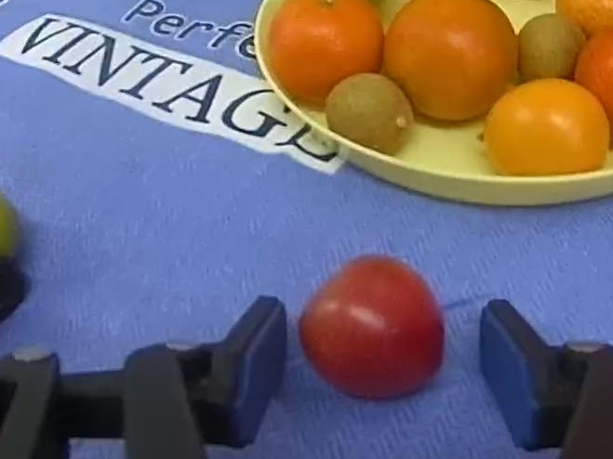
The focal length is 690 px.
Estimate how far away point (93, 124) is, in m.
0.235
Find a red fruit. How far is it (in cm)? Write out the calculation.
Location: (373, 325)
Edge pixels: (325, 281), (428, 384)
Apparent size = sqrt((428 - 325)^2 + (384 - 281)^2) = 146 px
True size: about 3.2 cm
Distance = focal length * true size / apparent size = 690 * 3.2 / 146 = 15.1 cm
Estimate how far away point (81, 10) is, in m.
0.296
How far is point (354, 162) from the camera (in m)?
0.212
